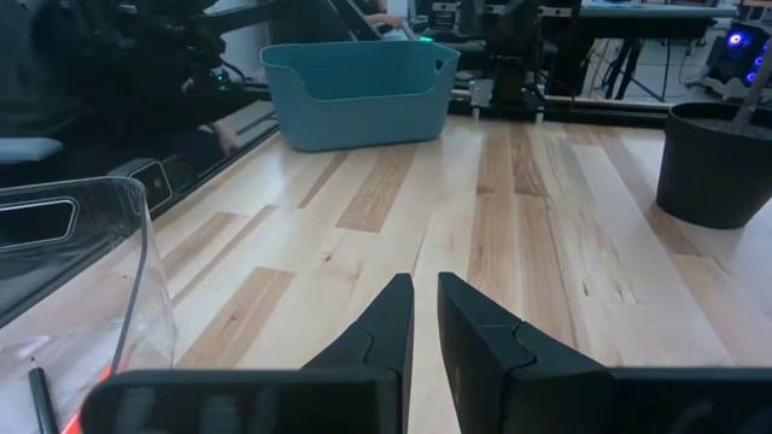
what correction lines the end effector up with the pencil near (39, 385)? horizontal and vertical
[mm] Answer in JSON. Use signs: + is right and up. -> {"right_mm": -218, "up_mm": -118}
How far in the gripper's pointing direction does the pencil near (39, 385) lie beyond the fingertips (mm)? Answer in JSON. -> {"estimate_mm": 85}
